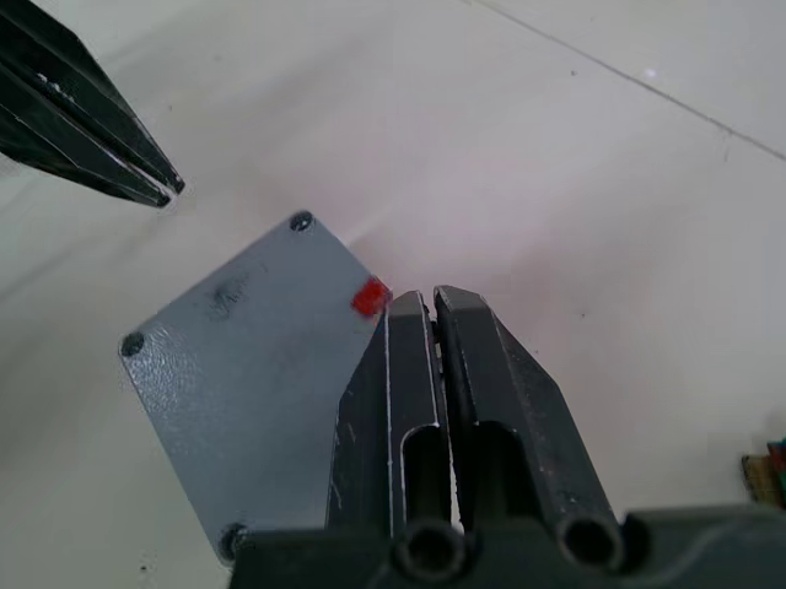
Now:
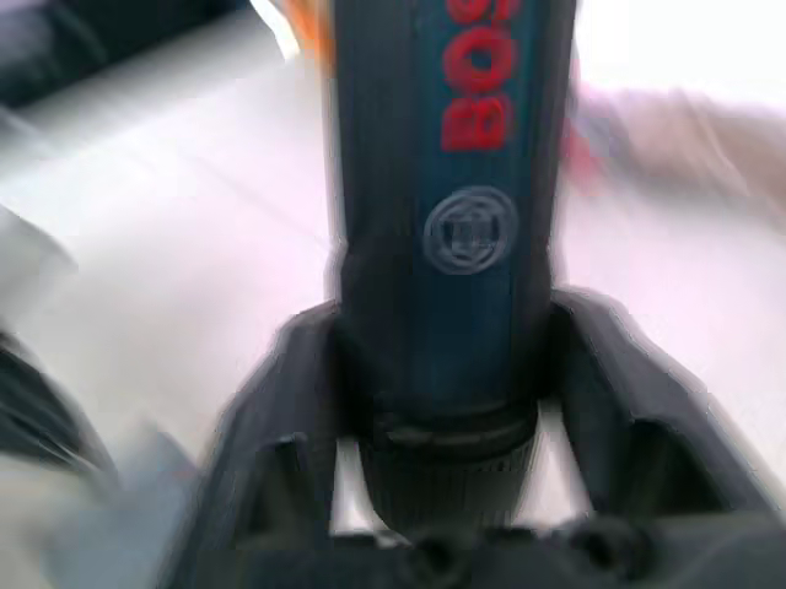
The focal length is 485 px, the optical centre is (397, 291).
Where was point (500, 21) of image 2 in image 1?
moved
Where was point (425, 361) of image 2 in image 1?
moved
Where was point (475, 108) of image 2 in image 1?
moved
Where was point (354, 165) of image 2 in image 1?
moved
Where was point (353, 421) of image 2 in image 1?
on the gripper
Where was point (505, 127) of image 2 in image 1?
moved
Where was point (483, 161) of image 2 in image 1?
moved
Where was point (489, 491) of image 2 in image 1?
on the gripper
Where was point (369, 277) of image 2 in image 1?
moved
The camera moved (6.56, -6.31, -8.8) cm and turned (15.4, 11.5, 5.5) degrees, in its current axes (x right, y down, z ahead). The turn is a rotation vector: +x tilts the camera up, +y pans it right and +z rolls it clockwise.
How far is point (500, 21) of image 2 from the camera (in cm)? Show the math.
Same point in image 1: it moved, so can't triangulate
Depth ≈ 5.7 cm
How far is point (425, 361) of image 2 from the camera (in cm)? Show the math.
Same point in image 1: it moved, so can't triangulate
Depth ≈ 7.2 cm
